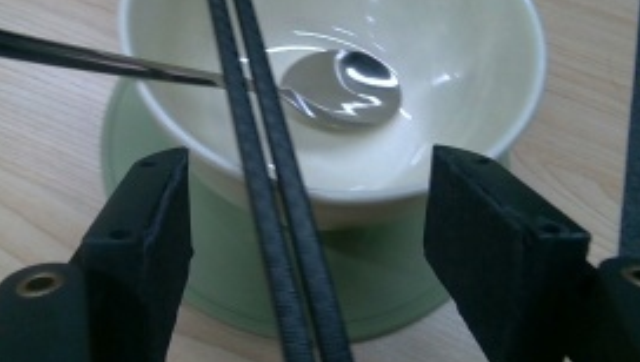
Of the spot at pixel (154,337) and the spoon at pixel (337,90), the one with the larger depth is the spoon at pixel (337,90).
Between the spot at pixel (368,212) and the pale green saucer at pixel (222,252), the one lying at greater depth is the pale green saucer at pixel (222,252).
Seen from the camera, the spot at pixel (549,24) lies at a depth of 25.7 cm.
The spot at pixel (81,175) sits 18.6 cm from the camera.
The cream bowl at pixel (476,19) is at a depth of 17.3 cm.
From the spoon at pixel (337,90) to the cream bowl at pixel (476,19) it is 5.2 cm.
